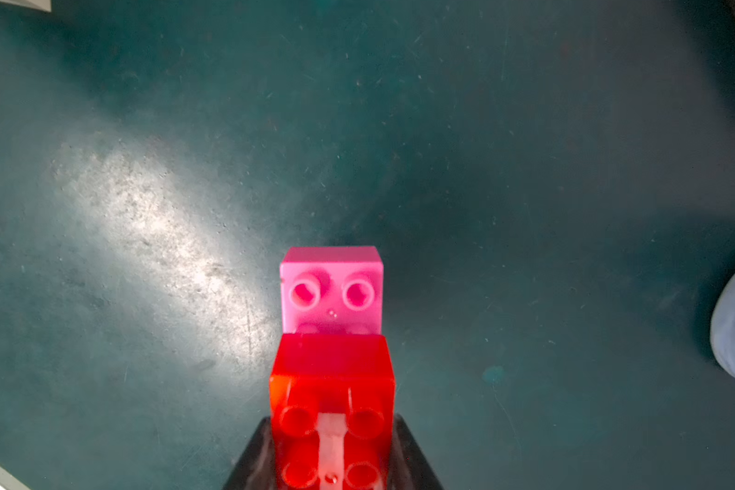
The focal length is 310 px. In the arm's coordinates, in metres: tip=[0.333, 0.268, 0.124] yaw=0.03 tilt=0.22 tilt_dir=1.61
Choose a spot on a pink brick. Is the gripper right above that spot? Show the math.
Pink brick: at (330, 287)
Spot straight below the gripper: (323, 436)
Offset right in the picture ~ 0.001 m
Offset up in the picture ~ 0.040 m
Picture right, in the arm's axes = (cos(yaw), sin(yaw)) = (cos(0.03), sin(0.03)) = (1.000, 0.030)
Picture up, in the arm's axes = (-sin(yaw), cos(yaw)) = (-0.030, 1.000)
Move = offset right * picture right + offset up * picture up = 0.001 * (1.000, 0.030) + 0.040 * (-0.030, 1.000) = (0.000, 0.040) m
New position = tip + move = (0.333, 0.268) + (0.000, 0.040) = (0.333, 0.308) m
Distance to move = sqrt(0.000**2 + 0.040**2) = 0.040 m
Lined up (within 0.02 m)? 0.040 >= 0.02, so no
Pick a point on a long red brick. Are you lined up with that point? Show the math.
Long red brick: at (330, 372)
Spot straight below the gripper: (323, 436)
Offset right in the picture ~ 0.001 m
Offset up in the picture ~ 0.025 m
Picture right, in the arm's axes = (cos(yaw), sin(yaw)) = (cos(0.03), sin(0.03)) = (1.000, 0.030)
Picture up, in the arm's axes = (-sin(yaw), cos(yaw)) = (-0.030, 1.000)
Move = offset right * picture right + offset up * picture up = 0.001 * (1.000, 0.030) + 0.025 * (-0.030, 1.000) = (0.000, 0.025) m
New position = tip + move = (0.333, 0.268) + (0.000, 0.025) = (0.333, 0.293) m
Distance to move = sqrt(0.000**2 + 0.025**2) = 0.025 m
Lined up (within 0.02 m)? 0.025 >= 0.02, so no
